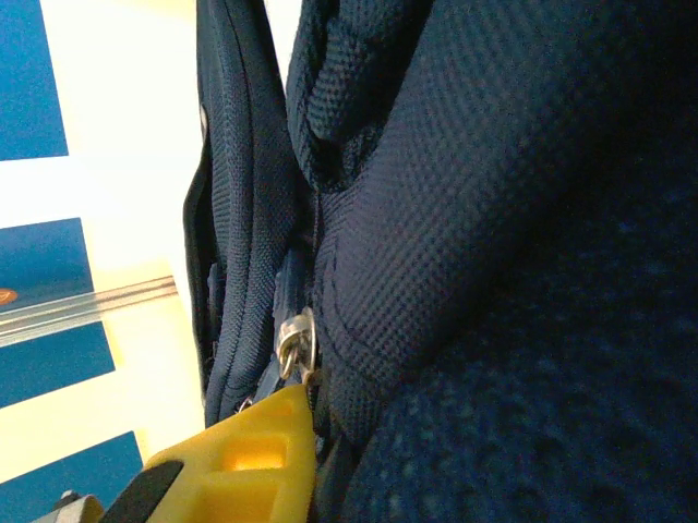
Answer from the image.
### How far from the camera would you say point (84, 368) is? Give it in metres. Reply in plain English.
Depth: 0.73 m.

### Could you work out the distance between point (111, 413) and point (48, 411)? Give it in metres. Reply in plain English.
Just about 0.09 m.

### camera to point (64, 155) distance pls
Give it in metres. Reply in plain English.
I'd say 0.46 m.

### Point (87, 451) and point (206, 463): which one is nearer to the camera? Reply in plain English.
The nearer one is point (206, 463).

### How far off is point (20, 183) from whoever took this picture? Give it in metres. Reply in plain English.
Around 0.47 m.

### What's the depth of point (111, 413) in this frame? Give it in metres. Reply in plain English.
Somewhere near 0.72 m.

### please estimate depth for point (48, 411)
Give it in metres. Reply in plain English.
Point (48, 411) sits about 0.68 m away.

